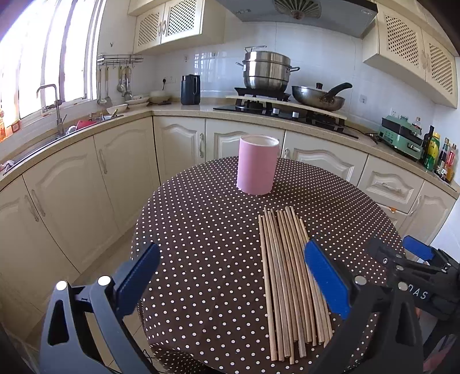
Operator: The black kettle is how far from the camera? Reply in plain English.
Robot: 1063 millimeters or so.
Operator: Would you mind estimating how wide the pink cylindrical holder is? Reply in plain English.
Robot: Around 77 millimeters across.
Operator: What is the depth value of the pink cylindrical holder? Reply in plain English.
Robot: Somewhere near 322 millimeters.
